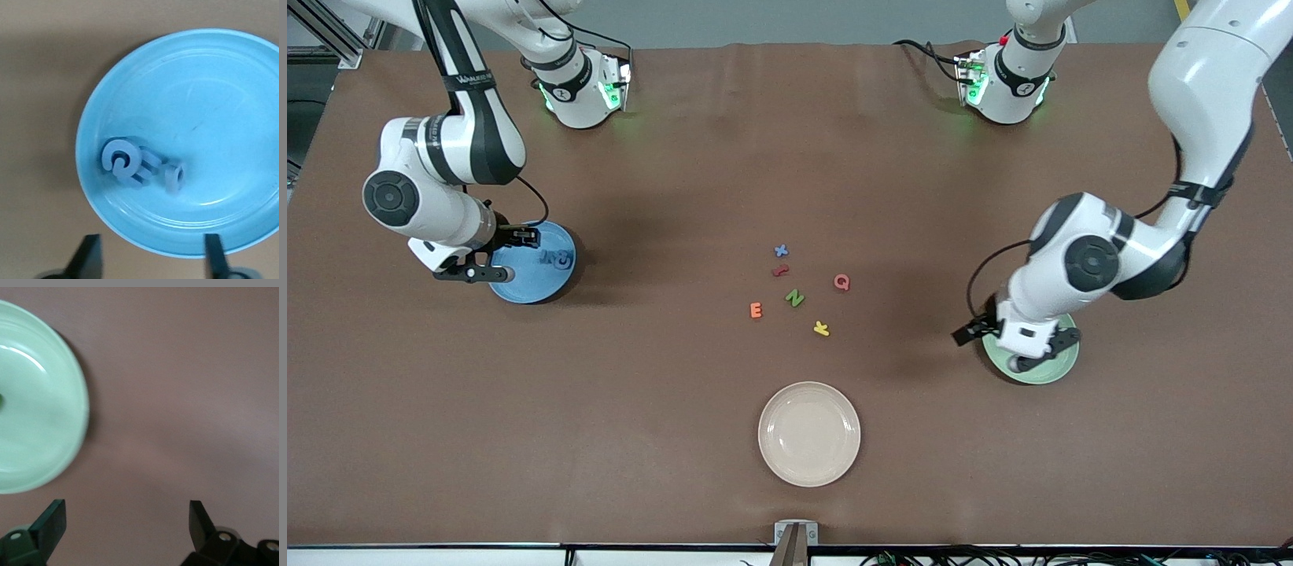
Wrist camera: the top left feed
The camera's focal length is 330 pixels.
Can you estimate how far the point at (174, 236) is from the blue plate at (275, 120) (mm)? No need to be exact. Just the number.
132
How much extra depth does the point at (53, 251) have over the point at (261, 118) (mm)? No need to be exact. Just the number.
62
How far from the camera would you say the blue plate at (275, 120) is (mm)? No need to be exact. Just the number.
253
